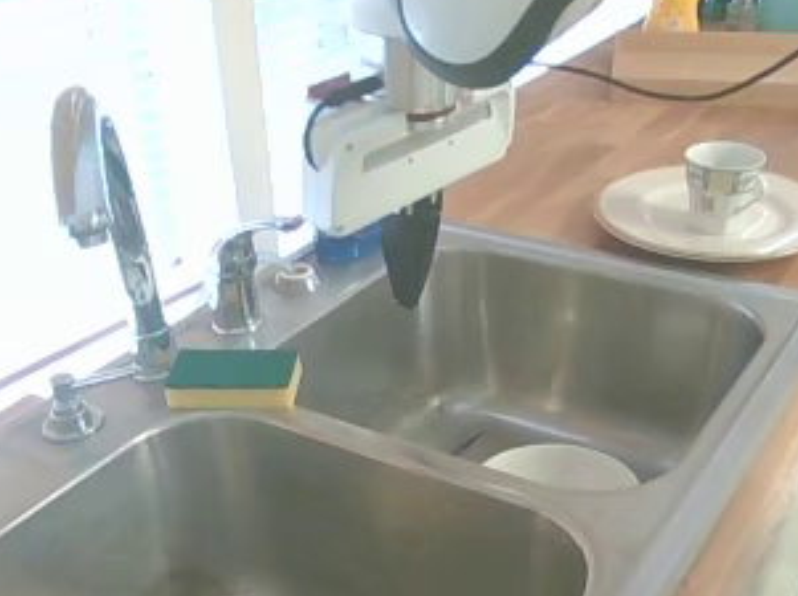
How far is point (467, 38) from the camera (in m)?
0.562
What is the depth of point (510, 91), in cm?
78.6
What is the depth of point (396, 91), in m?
0.698
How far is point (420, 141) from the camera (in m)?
0.746
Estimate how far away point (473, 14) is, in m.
0.553
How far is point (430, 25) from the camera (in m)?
0.566
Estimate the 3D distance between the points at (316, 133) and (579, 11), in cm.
18.3
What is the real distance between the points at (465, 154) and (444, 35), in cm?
22.3
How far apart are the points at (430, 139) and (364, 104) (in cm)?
6.8
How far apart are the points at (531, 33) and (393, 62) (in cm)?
15.2
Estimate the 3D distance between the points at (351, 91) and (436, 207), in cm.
13.5
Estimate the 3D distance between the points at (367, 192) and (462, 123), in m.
0.106
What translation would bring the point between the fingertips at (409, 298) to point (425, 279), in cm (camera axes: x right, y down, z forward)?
1.3, -1.3, -1.3
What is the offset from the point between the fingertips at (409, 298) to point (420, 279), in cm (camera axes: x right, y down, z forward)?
0.9, -1.3, -1.7
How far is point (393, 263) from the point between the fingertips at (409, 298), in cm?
3.9
